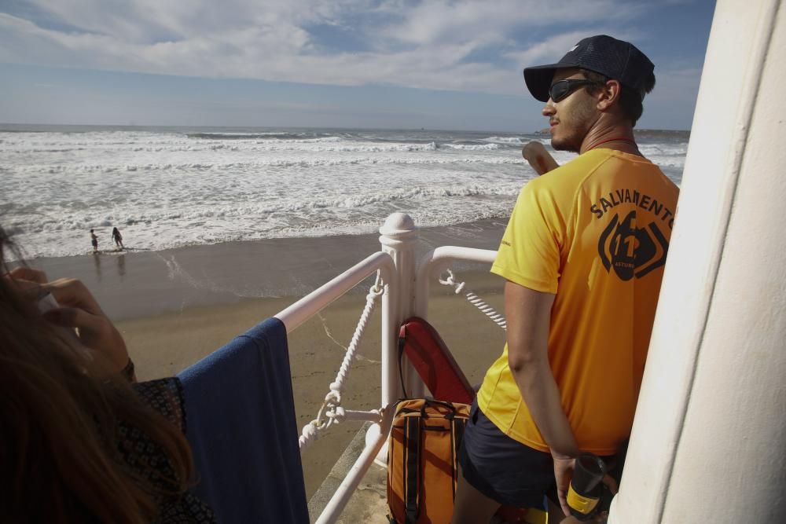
1. I want to know how far the navy baseball cap is from the camera. Round it. Say it as you would aloud.
Four feet
2. Give me the range from the camera to the yellow t-shirt. Round it. Say it as you would aloud.
Four feet
3. Say which is more distant from the camera: the railing post at pixel (394, 316) or point (596, 327).
The railing post at pixel (394, 316)
4. depth of the white rope at pixel (337, 386)
Round it. Say it as you would aloud.
Six feet
5. What's the depth to point (611, 138)? Round it. Say it as you would aloud.
Four feet
6. How far do you reckon the navy baseball cap at pixel (595, 61) is from the white rope at pixel (337, 386)? Round it. Say it as you would aloud.
Four feet
7. Is point (556, 346) more distant from the camera than 2 feet?
Yes
8. Quick one: depth of point (538, 199)? Round it. Say it as you would aloud.
Four feet
